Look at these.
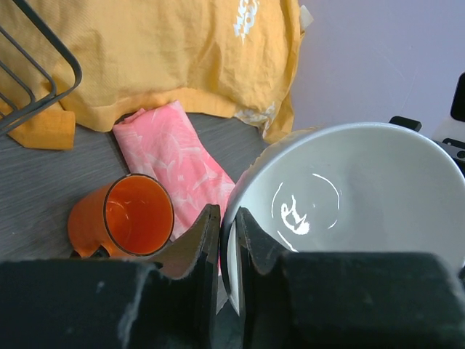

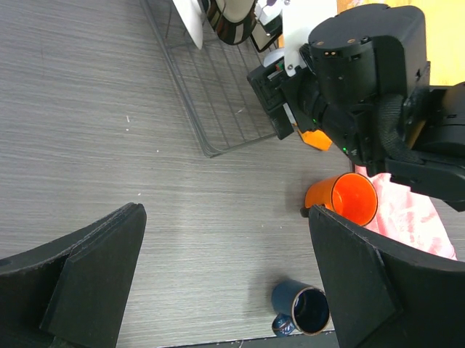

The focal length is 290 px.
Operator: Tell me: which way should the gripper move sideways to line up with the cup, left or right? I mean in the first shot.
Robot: left
